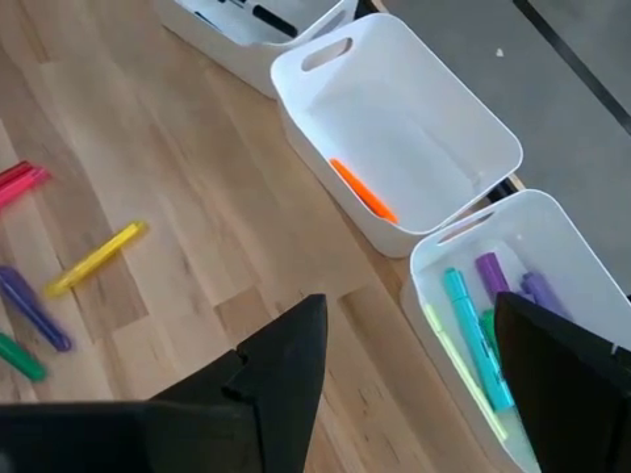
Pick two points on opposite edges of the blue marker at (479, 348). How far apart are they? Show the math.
Physical size ≈ 11.7 cm
Edge pixels: (448, 270), (504, 409)
Size in the image = √((504 - 448)² + (409 - 270)²) = 150 px
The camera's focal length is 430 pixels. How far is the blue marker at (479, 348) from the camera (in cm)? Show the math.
Distance from the camera = focal length × physical size / size in the image = 430 × 11.7 / 150 = 33.5 cm
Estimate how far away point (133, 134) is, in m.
0.392
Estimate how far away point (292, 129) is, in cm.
37.6
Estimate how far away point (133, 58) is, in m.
0.424
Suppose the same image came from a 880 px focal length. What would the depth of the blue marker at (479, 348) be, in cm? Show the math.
Distance from the camera = focal length × physical size / size in the image = 880 × 11.7 / 150 = 68.6 cm
